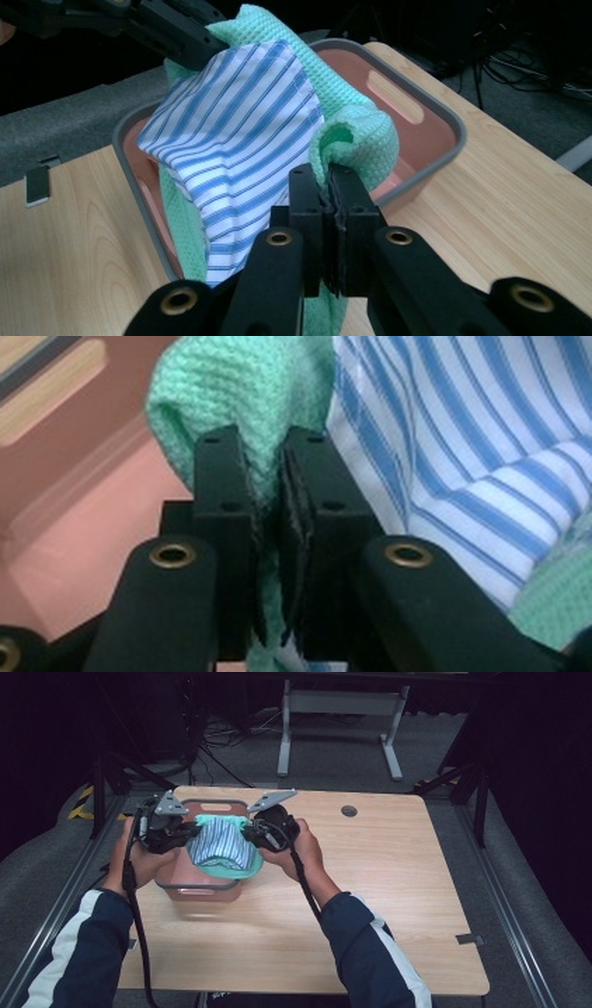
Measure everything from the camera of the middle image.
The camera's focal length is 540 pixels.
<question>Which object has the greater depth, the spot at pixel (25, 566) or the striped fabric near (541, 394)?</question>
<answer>The spot at pixel (25, 566) is further.</answer>
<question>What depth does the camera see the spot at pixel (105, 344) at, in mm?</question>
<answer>I'd say 289 mm.</answer>
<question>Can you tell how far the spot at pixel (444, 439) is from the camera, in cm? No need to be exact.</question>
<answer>I'd estimate 13 cm.</answer>
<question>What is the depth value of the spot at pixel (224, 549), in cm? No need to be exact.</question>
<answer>The camera is 8 cm from the spot at pixel (224, 549).</answer>
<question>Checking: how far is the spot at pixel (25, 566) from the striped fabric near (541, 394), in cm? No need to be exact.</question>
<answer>Around 28 cm.</answer>
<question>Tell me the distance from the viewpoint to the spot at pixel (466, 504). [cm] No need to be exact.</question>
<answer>Somewhere near 12 cm.</answer>
